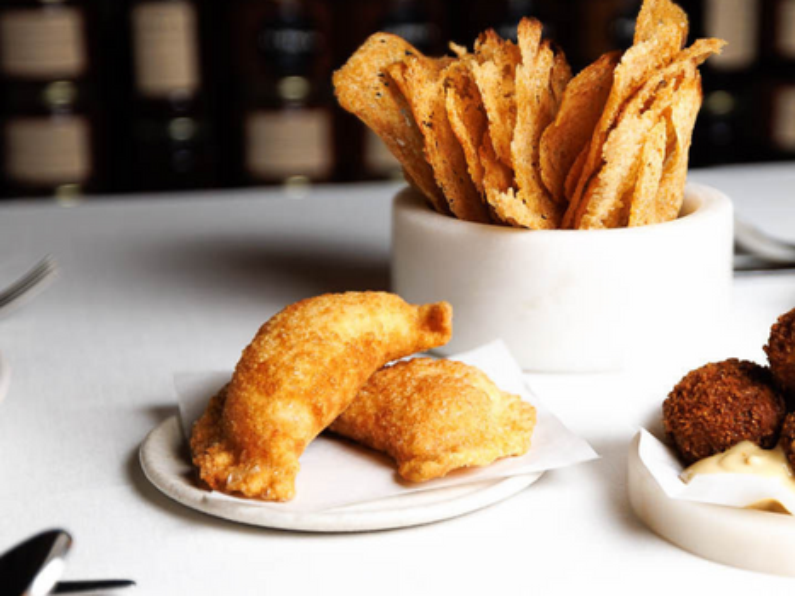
Prompt: Range to the breaded fried ball at column 722, row 409 in cm?
Response: 58.4

Prompt: Camera-to-white paper napkin at column 378, row 470 range in cm?
Response: 60.5

Prompt: In this picture, how far from the camera is the golden fried pastry at column 303, row 385 in cm?
Response: 60.8

Prompt: Depth to pixel column 218, row 309, please. Give it in cm.
Response: 85.4

Prompt: What distance is the crispy fried chip at column 530, row 133 from the camera at in cm?
Response: 73.1

